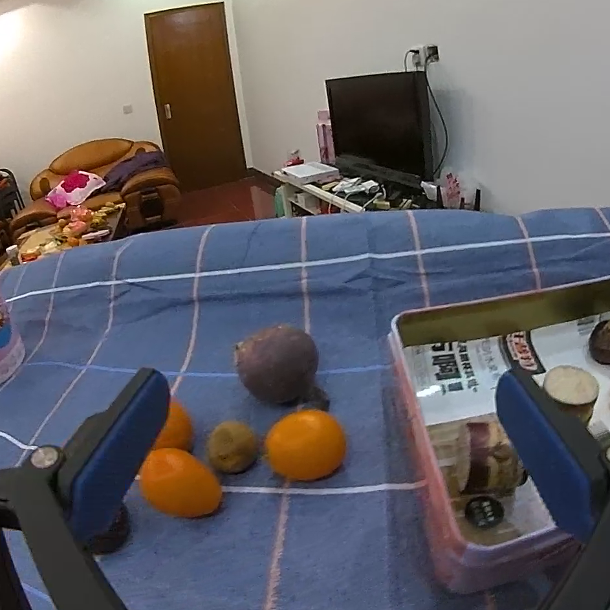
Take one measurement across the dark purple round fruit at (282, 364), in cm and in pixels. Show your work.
Actual size ≈ 4.7 cm
Endpoints: (239, 375), (317, 356)
Apparent size = √((317 − 239)² + (375 − 356)²) = 80 px
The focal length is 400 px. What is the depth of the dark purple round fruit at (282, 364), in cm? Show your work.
Distance from the camera = focal length × actual size / apparent size = 400 × 4.7 / 80 = 23.5 cm
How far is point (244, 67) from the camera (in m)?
3.80
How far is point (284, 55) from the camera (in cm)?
280.5
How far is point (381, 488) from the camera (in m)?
0.17
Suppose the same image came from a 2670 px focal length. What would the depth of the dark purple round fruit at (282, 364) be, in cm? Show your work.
Distance from the camera = focal length × actual size / apparent size = 2670 × 4.7 / 80 = 156.9 cm
